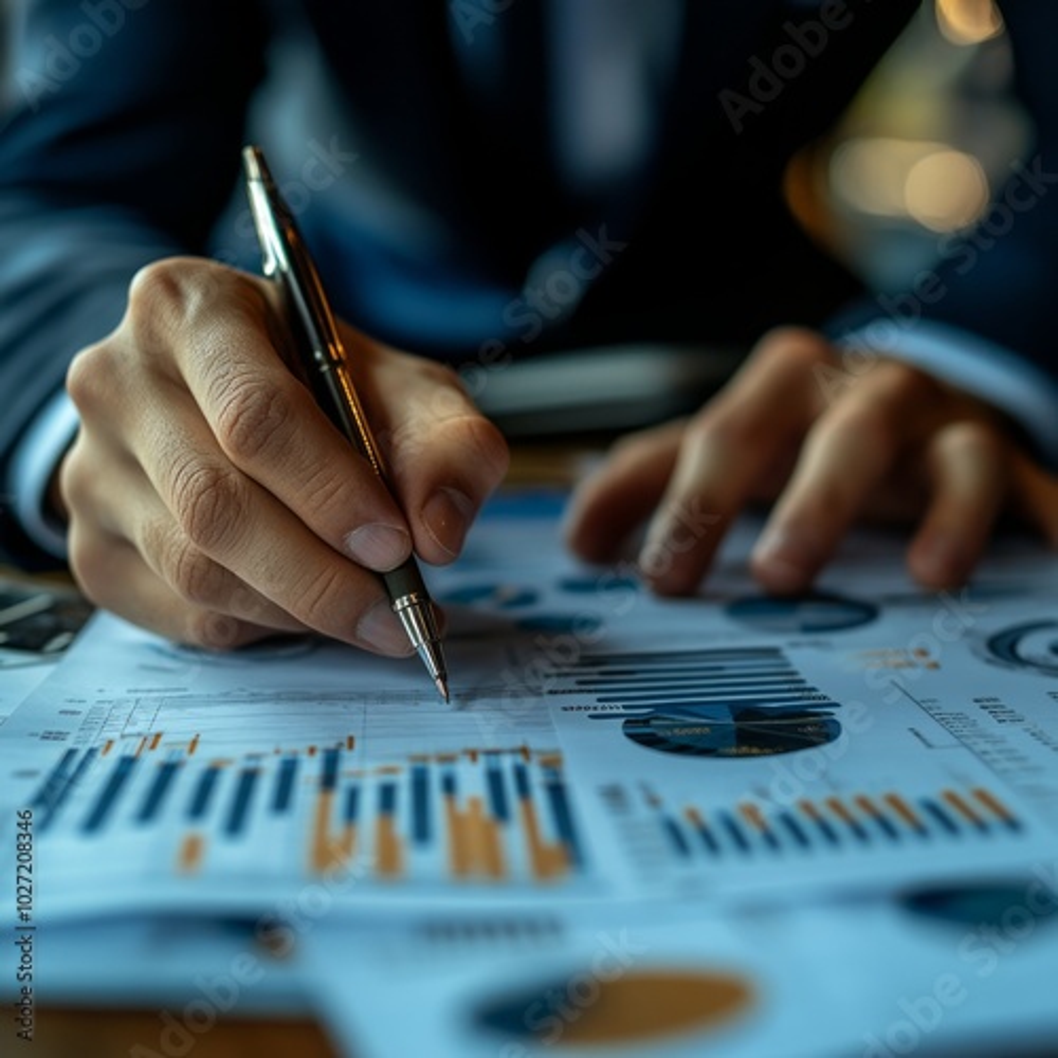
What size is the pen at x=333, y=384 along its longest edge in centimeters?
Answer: 13.2
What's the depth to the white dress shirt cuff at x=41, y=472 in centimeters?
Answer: 49.8
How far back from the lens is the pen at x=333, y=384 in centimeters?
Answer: 42.6
